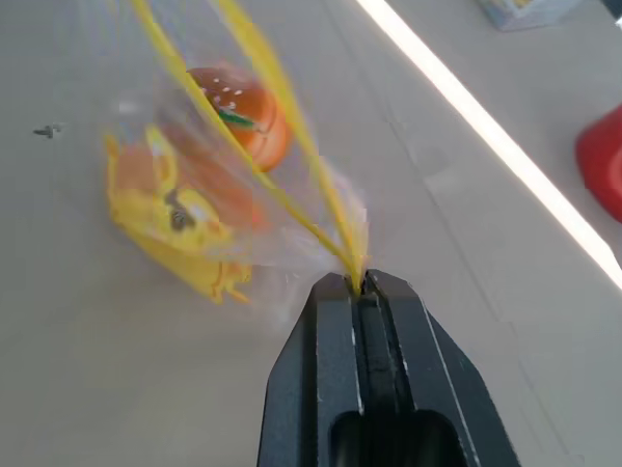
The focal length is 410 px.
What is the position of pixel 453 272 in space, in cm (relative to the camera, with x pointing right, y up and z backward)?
(9.5, -2.6, -27.1)

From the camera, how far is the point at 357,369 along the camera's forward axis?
0.205 ft

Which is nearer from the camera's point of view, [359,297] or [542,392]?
[359,297]

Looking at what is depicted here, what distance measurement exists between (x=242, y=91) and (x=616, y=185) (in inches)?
12.56

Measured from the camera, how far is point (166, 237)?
6.35 inches

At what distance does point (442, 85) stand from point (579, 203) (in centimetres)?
15.6

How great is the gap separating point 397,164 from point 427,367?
0.24m

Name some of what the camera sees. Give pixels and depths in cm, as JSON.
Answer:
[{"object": "orange snack", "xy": [248, 116], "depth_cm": 18.7}]

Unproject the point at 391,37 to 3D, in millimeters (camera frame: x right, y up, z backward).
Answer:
(70, 168, -348)

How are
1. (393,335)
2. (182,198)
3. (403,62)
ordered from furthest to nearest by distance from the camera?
(403,62), (182,198), (393,335)

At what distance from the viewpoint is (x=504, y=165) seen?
332mm

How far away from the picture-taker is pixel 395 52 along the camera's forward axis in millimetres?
342

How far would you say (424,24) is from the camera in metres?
0.37

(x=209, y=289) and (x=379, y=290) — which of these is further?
(x=209, y=289)

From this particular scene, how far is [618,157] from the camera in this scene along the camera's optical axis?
328mm

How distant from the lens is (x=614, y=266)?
32.9 cm

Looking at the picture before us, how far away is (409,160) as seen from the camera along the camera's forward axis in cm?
29.9
